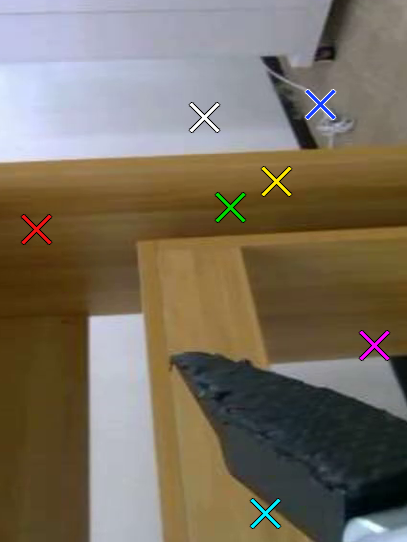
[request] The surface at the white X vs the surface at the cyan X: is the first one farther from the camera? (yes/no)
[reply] yes
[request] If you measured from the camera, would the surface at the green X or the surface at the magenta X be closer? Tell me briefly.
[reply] Looks like the surface at the green X.
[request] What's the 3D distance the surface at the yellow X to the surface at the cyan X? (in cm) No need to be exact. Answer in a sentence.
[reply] I'd say 37 centimetres.
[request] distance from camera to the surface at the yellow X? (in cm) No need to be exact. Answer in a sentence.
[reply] That's 61 centimetres.
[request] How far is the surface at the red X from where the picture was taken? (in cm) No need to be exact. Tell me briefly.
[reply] Around 63 centimetres.
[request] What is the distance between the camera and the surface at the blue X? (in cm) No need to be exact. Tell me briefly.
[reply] Roughly 154 centimetres.
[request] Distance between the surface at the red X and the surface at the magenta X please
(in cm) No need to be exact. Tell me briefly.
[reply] Looks like 50 centimetres.
